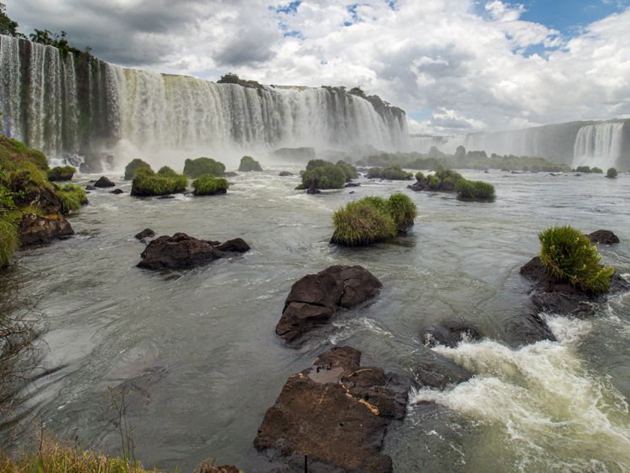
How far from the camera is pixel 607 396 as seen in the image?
5.89 metres

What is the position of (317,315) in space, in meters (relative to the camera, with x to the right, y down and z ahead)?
(0.08, 1.82, 8.76)

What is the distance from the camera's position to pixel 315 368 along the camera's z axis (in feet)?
21.4

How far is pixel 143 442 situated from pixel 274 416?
6.01 feet

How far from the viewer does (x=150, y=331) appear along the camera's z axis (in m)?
8.94

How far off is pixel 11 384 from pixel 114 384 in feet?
5.43

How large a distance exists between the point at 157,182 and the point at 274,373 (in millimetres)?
29526

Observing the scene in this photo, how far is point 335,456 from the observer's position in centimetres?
472

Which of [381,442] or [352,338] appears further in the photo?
[352,338]

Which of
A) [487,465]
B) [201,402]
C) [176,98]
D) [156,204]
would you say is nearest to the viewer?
[487,465]

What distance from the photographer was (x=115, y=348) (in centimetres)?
818

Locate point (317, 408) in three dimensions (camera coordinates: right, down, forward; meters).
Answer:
(0.05, 2.43, 5.36)

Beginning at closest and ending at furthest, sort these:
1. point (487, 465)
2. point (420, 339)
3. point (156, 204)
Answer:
1. point (487, 465)
2. point (420, 339)
3. point (156, 204)

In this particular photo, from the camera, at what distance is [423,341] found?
7.94 meters

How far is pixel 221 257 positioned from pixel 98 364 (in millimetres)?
7515

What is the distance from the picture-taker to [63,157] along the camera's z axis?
53417 millimetres

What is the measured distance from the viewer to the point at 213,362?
7.56 metres

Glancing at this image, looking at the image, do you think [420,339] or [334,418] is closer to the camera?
[334,418]

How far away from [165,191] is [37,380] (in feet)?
92.4

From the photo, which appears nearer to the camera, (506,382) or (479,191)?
(506,382)

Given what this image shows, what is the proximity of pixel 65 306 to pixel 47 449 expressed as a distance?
23.8 feet

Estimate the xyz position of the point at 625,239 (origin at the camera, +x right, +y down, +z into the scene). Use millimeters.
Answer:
(13728, 113, 15844)

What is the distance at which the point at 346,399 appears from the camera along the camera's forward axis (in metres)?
5.52
